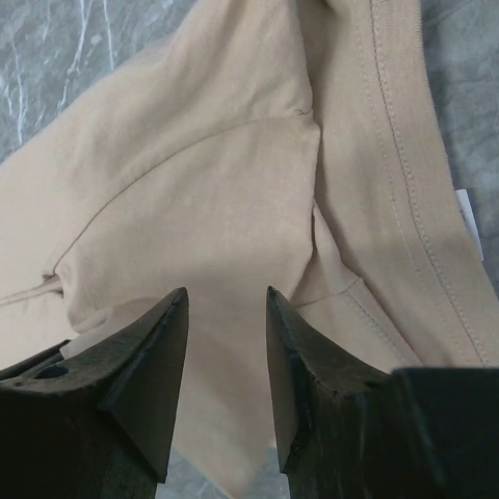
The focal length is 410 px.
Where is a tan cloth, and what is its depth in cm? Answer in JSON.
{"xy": [263, 150], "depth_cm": 20.3}
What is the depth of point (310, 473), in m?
0.071
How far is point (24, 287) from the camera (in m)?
0.350
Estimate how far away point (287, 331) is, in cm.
10.1
